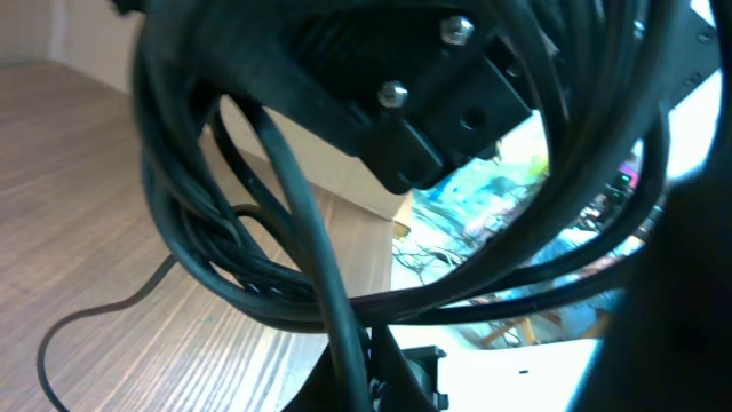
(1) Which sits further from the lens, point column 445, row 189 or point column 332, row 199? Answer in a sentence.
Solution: When point column 332, row 199 and point column 445, row 189 are compared by camera distance, the farther is point column 445, row 189.
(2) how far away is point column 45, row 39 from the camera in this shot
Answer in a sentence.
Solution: Point column 45, row 39 appears at a camera distance of 0.733 m.
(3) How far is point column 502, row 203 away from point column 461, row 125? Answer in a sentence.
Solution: The actual distance between point column 502, row 203 and point column 461, row 125 is close to 2.668 m.
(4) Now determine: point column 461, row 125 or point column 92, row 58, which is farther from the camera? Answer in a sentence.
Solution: Given point column 461, row 125 and point column 92, row 58, the farther one from the lens is point column 92, row 58.
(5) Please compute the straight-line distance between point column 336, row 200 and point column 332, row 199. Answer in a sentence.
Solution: The segment joining point column 336, row 200 and point column 332, row 199 has a length of 0.011 m.
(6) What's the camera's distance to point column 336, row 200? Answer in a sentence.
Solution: Point column 336, row 200 appears at a camera distance of 0.830 m.
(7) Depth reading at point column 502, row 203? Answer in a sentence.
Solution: From the lens, point column 502, row 203 is about 2.609 m away.
